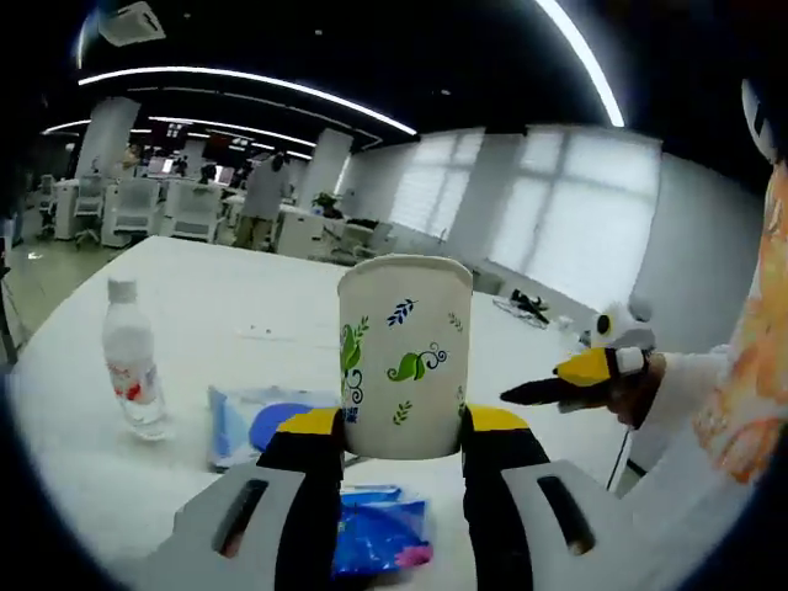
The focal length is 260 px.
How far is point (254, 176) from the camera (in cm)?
216.1
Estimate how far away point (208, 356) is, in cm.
31.5
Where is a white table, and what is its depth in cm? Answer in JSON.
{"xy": [209, 277], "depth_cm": 54.6}
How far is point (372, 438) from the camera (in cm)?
8.3
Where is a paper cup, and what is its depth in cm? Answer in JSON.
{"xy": [404, 357], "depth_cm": 8.8}
